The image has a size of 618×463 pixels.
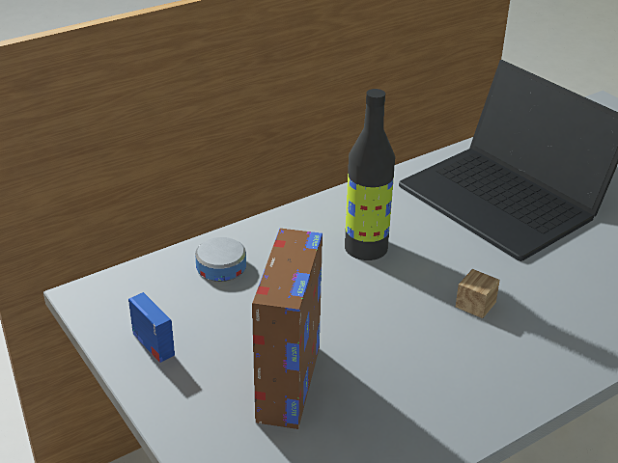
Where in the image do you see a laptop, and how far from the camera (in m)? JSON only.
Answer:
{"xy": [526, 165], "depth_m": 1.789}

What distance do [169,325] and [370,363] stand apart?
30.4cm

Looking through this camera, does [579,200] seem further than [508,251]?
Yes

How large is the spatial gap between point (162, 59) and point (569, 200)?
824mm

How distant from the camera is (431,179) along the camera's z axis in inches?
70.27

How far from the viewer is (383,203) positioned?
5.034 feet

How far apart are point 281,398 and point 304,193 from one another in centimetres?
102.5

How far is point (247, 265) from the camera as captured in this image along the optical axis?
158.0cm

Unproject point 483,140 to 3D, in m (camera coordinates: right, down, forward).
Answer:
(0.348, -0.182, 1.858)

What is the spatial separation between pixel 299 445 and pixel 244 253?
15.71 inches

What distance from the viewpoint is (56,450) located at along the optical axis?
2193mm

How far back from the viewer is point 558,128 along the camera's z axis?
173.0cm

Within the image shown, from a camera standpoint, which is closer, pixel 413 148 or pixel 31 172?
pixel 31 172

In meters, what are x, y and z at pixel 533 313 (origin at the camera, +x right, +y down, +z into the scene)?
(0.360, 0.132, 1.489)

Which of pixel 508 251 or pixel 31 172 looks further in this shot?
pixel 31 172

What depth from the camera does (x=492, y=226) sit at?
1663 millimetres

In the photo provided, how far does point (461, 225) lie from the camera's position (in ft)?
5.517

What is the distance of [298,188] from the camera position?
2.210m
